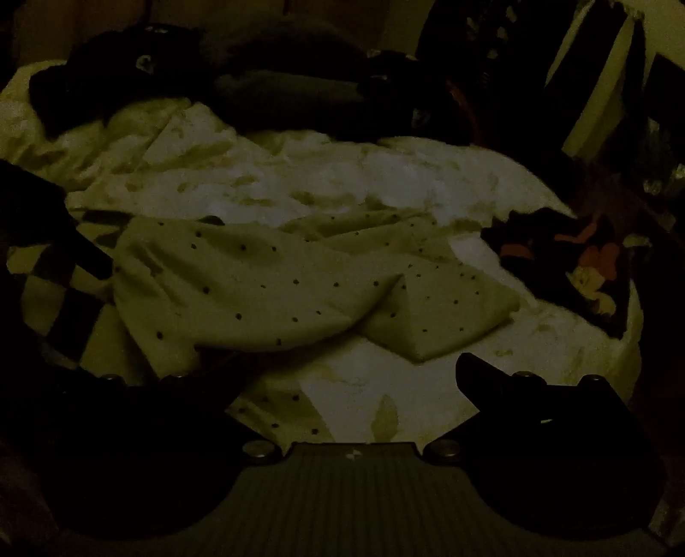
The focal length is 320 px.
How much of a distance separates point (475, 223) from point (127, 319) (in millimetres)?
445

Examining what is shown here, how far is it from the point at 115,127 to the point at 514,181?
73.8cm

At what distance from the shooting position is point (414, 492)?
47mm

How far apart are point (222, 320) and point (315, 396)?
85mm

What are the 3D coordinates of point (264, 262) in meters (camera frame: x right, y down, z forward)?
(-0.065, -0.018, 0.249)

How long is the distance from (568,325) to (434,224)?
0.215m

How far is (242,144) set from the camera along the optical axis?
19.68 inches

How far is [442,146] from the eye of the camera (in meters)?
0.585

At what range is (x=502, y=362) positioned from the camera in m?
0.269

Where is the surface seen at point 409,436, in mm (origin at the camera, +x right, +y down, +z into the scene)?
(44, 108, 213)

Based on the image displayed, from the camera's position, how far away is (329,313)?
24.4 cm

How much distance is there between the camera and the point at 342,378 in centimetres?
23.5

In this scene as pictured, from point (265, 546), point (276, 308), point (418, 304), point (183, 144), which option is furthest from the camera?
point (183, 144)

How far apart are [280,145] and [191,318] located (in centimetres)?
43.9

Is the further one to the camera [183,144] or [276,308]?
[183,144]

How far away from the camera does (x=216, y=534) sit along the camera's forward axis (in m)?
0.035

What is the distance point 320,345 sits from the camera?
25.2cm

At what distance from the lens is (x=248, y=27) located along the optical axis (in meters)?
0.498

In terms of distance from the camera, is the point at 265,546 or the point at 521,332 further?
the point at 521,332

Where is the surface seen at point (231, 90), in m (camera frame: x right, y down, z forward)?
(-0.223, -0.376, 0.511)

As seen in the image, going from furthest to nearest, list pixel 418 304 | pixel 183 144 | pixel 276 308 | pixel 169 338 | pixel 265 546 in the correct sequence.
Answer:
pixel 183 144
pixel 418 304
pixel 276 308
pixel 169 338
pixel 265 546

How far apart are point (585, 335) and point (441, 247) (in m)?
0.209

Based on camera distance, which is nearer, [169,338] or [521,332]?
[169,338]
